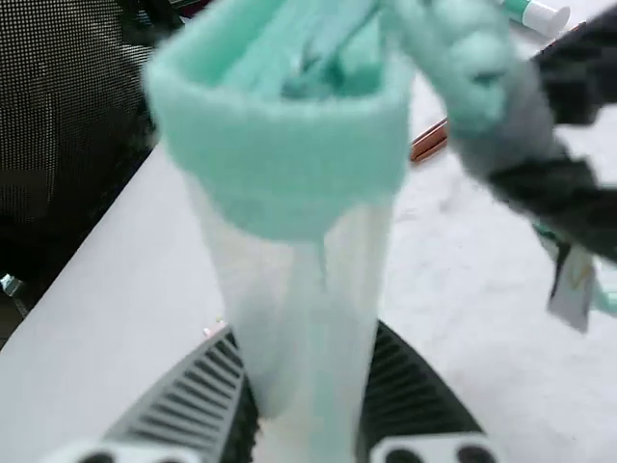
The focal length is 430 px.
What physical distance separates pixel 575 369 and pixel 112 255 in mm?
385

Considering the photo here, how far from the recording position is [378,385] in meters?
0.09

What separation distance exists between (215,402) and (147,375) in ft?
0.94

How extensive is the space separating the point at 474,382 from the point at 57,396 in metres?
0.35

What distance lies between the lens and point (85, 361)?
387 millimetres

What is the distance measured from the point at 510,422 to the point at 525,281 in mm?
74

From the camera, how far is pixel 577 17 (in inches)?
10.72

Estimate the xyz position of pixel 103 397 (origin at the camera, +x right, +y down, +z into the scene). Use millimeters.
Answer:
(-168, 131, 360)

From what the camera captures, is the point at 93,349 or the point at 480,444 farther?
the point at 93,349

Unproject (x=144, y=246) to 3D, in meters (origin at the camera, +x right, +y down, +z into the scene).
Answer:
(-0.152, 0.008, 0.404)

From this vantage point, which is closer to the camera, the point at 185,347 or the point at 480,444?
the point at 480,444

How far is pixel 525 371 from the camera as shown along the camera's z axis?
0.22 metres

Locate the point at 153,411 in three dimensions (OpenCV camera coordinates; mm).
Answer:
(-30, 34, 85)

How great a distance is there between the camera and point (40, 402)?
39.9 cm

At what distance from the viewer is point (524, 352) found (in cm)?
22.8

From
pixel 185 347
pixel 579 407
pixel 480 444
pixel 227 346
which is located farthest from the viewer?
pixel 185 347

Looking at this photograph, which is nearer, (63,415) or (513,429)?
(513,429)

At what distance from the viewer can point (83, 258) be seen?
44.4cm

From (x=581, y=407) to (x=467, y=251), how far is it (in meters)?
0.10

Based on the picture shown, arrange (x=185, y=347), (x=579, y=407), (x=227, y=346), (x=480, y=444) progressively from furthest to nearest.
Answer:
(x=185, y=347)
(x=579, y=407)
(x=227, y=346)
(x=480, y=444)

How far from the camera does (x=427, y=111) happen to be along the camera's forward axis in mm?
307

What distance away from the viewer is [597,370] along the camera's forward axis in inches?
8.25

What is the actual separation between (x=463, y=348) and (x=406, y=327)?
34 mm
